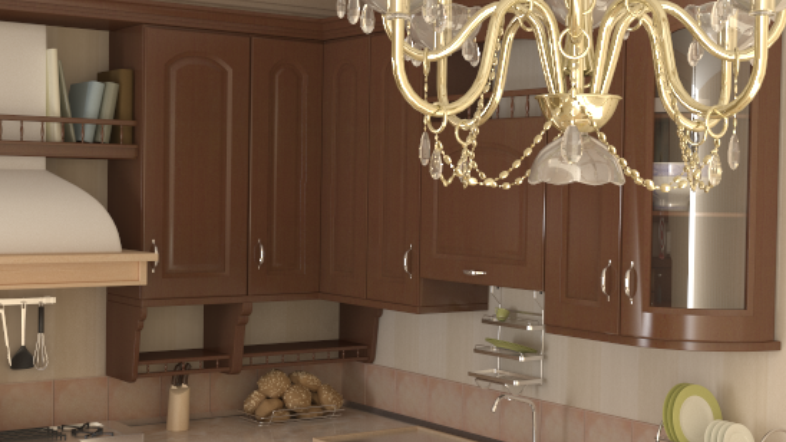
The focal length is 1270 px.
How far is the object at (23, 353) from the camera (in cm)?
432.4
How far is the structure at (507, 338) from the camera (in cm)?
419.4
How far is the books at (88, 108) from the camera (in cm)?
431.7
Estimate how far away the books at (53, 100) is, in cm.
424.1
